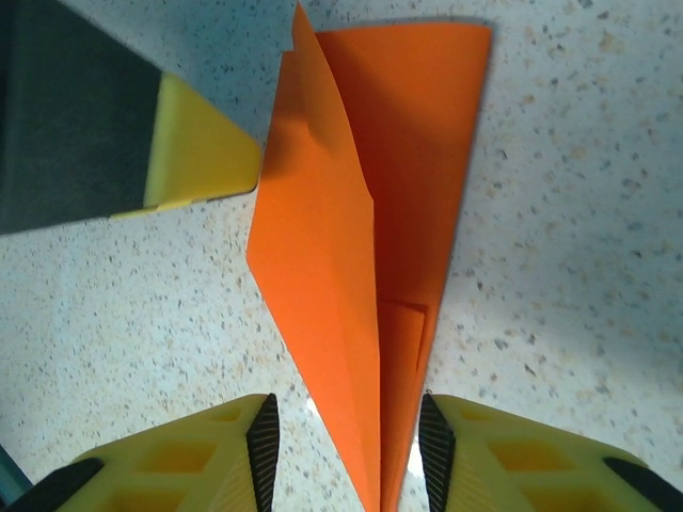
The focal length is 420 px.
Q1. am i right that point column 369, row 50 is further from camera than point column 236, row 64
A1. no

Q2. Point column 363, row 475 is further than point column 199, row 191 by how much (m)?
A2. Roughly 0.049m farther from the camera.

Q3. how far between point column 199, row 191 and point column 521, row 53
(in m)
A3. About 0.116m.

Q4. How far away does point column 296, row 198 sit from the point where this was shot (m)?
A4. I'd estimate 0.189m.

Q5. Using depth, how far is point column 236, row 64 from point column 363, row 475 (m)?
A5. I'd say 0.201m.

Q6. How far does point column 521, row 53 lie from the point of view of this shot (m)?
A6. Close to 0.141m.

